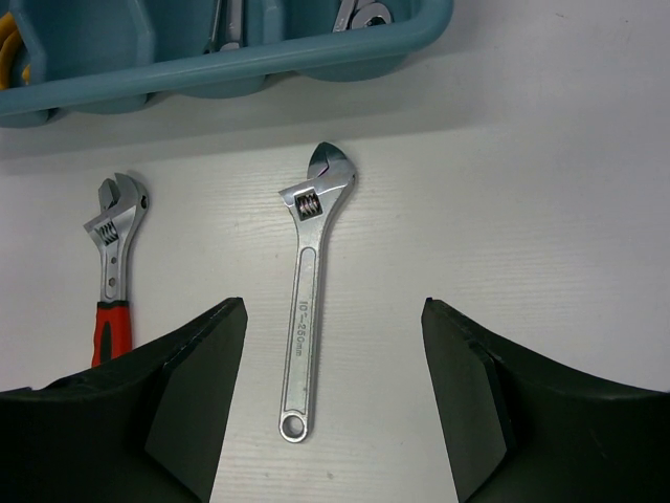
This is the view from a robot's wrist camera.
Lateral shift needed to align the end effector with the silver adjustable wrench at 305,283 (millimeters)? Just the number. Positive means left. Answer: 22
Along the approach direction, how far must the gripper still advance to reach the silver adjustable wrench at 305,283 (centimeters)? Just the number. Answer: 12.0
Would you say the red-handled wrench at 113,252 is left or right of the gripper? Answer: left
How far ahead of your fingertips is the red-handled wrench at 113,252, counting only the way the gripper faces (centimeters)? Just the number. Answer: 17.0
